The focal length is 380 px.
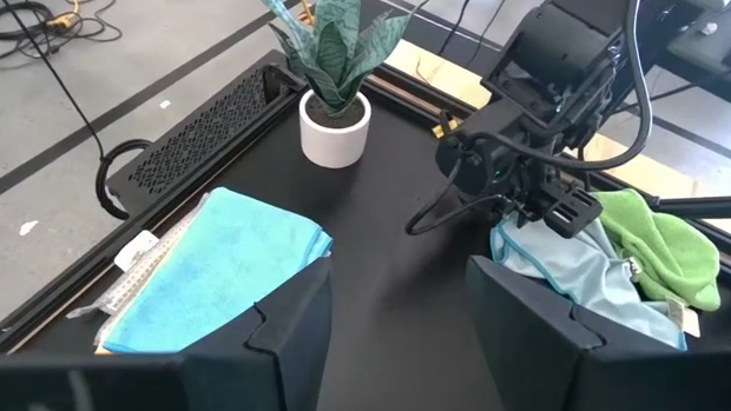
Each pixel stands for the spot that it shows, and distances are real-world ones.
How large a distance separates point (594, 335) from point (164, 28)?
2.515 meters

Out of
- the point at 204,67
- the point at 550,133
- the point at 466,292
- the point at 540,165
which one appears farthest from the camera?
the point at 204,67

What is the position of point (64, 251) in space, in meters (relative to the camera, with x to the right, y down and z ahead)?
(-1.047, 0.160, 1.315)

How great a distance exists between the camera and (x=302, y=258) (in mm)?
426

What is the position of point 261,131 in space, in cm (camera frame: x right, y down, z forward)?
(-15.7, -11.2, 57.5)

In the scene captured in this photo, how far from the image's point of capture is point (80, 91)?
69.22 inches

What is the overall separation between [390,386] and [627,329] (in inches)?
14.70

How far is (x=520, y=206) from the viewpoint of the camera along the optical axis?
0.433 m

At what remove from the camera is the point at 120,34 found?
2012 mm

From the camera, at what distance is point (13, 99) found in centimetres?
167.4

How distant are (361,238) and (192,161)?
0.568m

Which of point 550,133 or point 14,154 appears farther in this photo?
point 14,154

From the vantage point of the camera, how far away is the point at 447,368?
0.413 metres

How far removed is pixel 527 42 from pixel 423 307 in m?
0.296

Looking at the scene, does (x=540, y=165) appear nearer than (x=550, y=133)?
No

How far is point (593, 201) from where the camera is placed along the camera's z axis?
1.276ft

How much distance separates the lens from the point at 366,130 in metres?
0.521
